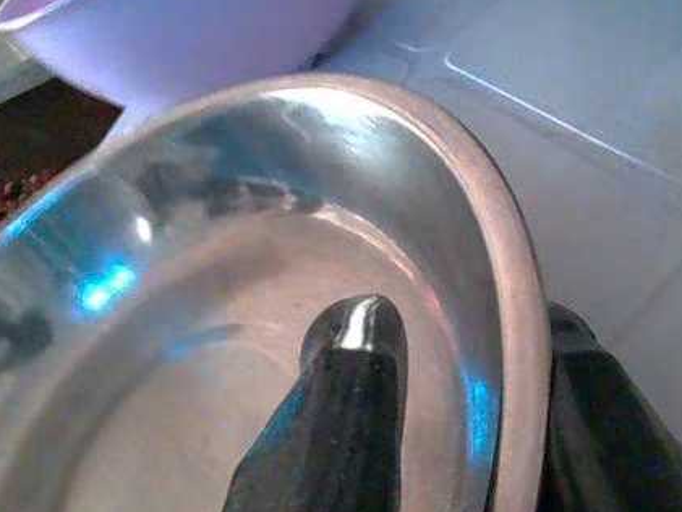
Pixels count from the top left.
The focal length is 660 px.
(1) What distance separates the spot at pixel (x=15, y=404) from the camera, in mm?
Solution: Approximately 182 millimetres.
(2) Please compute the straight-line distance between the spot at pixel (x=96, y=282) and the spot at pixel (x=344, y=371). (in mm)
Solution: Approximately 136 millimetres.
(3) camera to the spot at pixel (x=668, y=26) distance pls
(in mm)
Solution: Approximately 151 millimetres.
